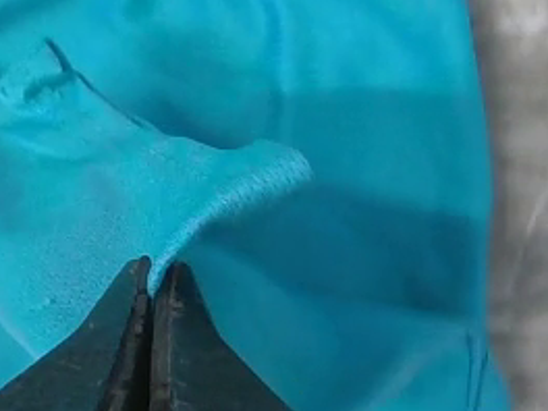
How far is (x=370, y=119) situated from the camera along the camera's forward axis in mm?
251

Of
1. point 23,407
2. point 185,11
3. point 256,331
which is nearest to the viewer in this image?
point 23,407

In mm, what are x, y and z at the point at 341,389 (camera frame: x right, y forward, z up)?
(19, 238, -52)

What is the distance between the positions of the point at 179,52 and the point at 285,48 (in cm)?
3.6

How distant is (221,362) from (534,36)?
0.18m

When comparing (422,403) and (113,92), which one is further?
(113,92)

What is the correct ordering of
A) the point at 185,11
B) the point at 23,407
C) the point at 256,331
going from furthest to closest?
the point at 185,11 → the point at 256,331 → the point at 23,407

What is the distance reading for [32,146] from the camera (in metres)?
0.26

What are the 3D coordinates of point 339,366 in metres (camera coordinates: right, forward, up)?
(0.018, 0.240, -0.046)

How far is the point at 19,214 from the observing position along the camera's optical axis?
0.24 meters

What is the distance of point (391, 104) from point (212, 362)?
166mm

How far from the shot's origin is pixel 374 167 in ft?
0.82

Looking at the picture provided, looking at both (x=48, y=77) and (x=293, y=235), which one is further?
(x=48, y=77)

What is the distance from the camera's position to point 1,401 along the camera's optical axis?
8.3cm

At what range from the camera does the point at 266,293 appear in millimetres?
240

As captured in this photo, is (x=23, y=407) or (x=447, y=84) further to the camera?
(x=447, y=84)

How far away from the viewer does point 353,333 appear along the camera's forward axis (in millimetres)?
242

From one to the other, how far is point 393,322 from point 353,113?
6.4 cm

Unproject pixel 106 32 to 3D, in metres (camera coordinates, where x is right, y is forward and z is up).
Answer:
(-0.058, 0.275, 0.060)

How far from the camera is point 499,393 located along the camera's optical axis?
236 mm

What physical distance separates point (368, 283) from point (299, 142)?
1.88 inches

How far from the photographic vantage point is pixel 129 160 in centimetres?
23.9

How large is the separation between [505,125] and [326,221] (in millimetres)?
59
